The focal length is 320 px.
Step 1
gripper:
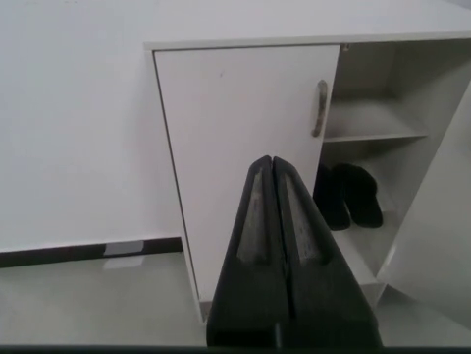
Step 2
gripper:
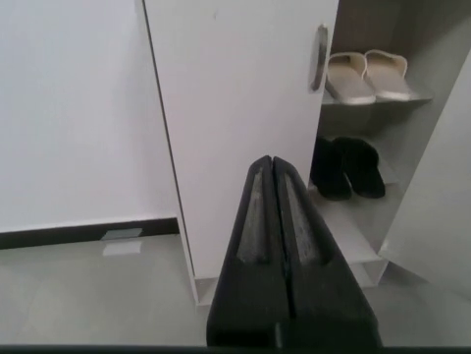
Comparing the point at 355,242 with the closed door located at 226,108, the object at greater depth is the point at 355,242.
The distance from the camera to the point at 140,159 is 29 in.
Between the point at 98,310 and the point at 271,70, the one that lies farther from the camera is the point at 98,310.
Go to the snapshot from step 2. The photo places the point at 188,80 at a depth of 15 in.
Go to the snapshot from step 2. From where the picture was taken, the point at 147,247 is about 34 in away.
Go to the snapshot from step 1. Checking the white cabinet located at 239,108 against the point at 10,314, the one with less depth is the white cabinet located at 239,108.
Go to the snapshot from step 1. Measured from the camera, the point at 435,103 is 20 in away.
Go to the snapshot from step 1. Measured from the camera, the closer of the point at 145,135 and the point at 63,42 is the point at 63,42.
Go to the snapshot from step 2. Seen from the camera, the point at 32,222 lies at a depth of 33 in.
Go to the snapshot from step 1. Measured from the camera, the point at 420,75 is 21 in away.
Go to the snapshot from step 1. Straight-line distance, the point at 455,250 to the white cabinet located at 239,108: 19 in.
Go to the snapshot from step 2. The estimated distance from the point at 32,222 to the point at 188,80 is 27 in.
